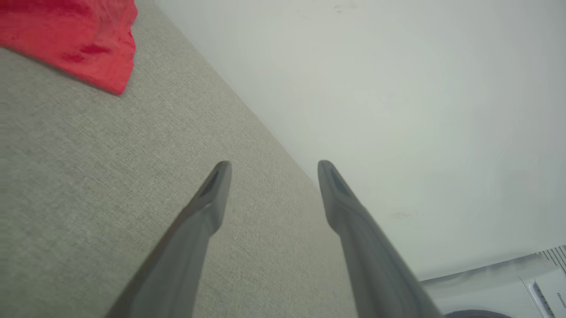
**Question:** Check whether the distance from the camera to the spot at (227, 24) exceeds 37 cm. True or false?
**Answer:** true

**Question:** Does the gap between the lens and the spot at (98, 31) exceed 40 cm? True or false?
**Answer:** false

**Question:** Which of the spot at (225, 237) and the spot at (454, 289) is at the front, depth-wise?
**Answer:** spot at (225, 237)

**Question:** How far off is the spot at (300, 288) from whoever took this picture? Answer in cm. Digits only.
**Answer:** 27.5

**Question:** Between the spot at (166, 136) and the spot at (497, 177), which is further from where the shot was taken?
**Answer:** spot at (497, 177)

